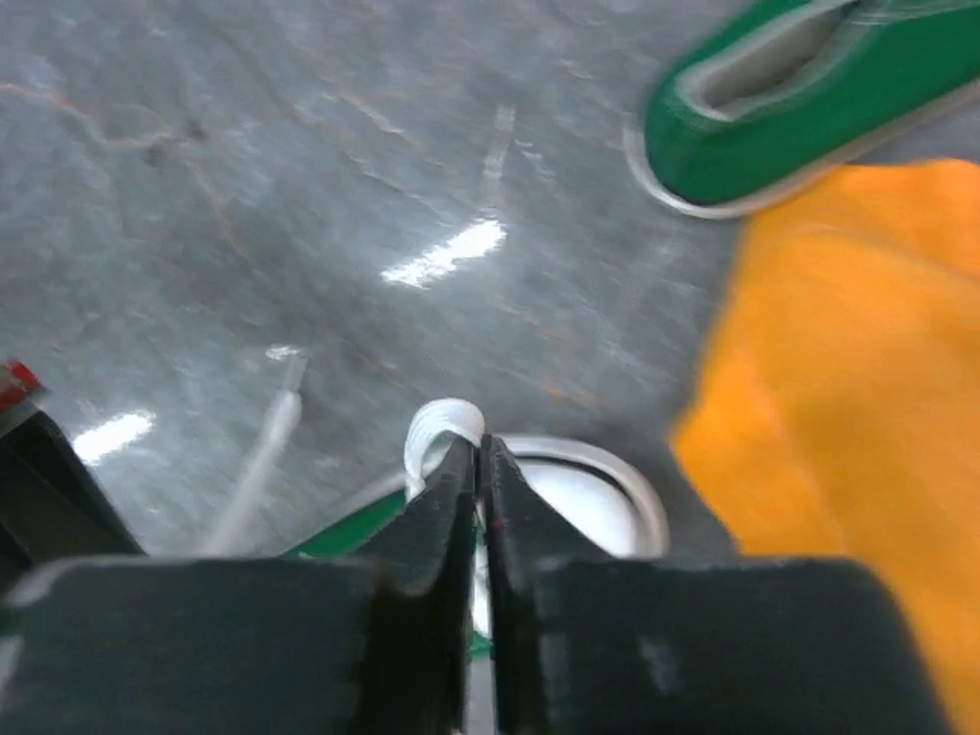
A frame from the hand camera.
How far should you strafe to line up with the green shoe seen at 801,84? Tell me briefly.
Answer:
Should be 11.6 cm to the right.
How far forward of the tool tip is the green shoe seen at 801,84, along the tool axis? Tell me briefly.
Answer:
13.4 cm along the approach axis.
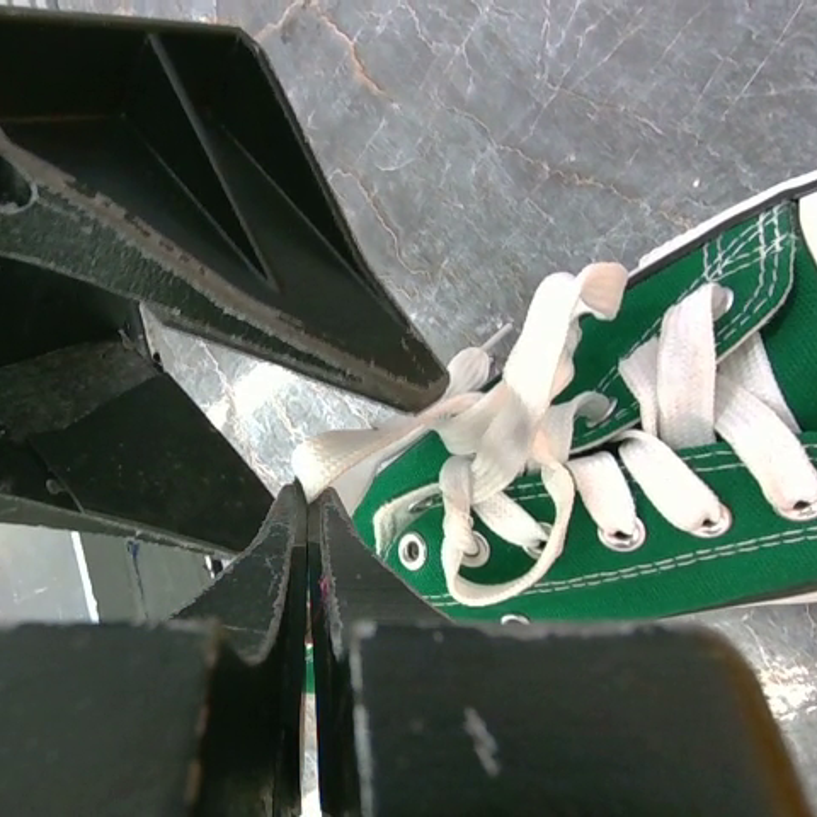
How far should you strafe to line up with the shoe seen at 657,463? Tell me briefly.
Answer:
Should be 7.3 cm to the right.
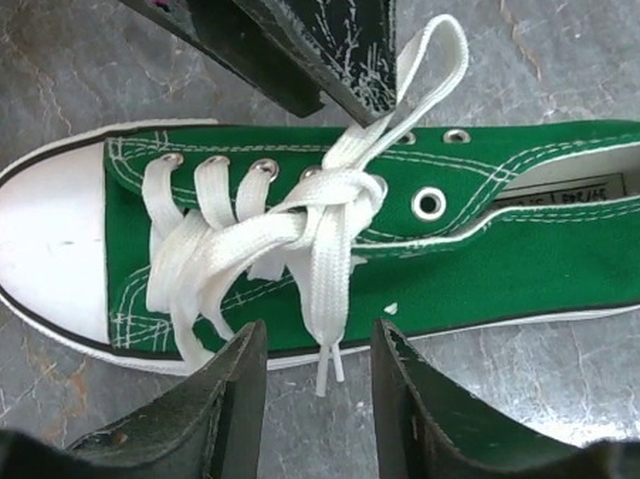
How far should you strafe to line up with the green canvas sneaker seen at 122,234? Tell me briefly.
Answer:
Should be 6.5 cm to the left.
